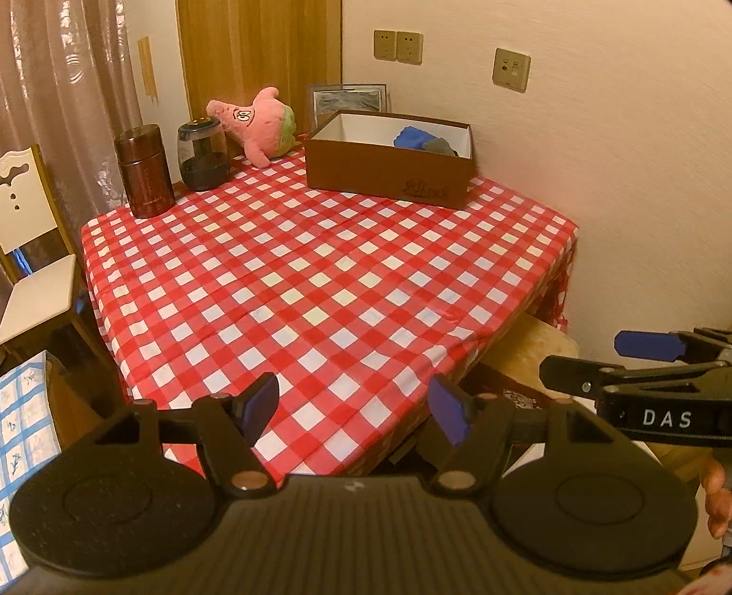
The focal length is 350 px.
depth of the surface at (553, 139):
629mm
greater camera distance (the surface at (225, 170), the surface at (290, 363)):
the surface at (225, 170)
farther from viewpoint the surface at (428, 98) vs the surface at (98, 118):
the surface at (98, 118)
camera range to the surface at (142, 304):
479mm
